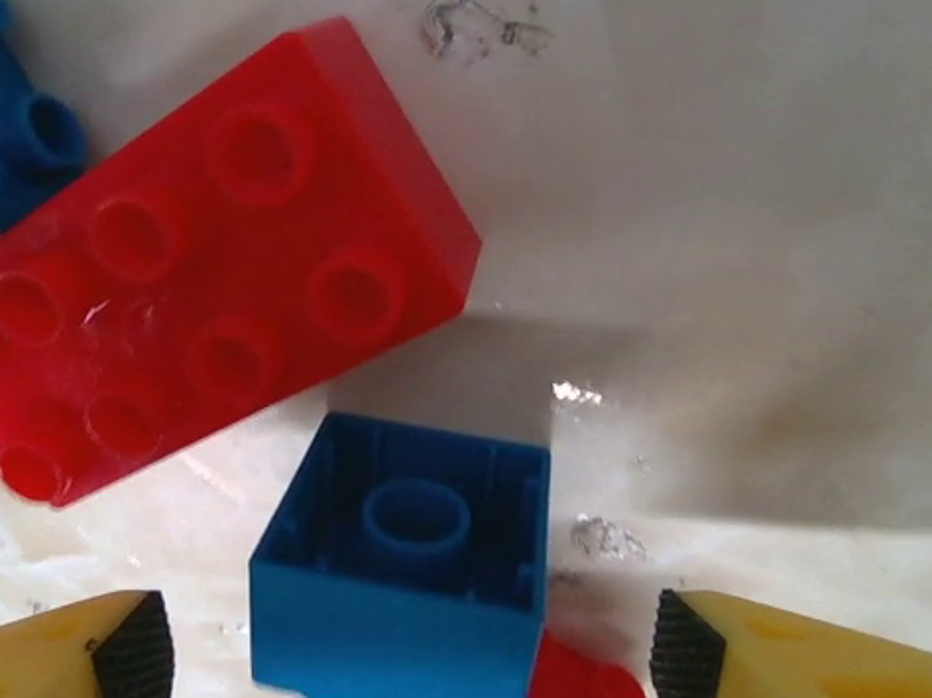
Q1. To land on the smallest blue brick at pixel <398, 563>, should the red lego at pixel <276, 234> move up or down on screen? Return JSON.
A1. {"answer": "down"}

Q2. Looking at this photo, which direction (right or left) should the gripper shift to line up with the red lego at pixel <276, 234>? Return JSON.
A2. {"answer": "left"}

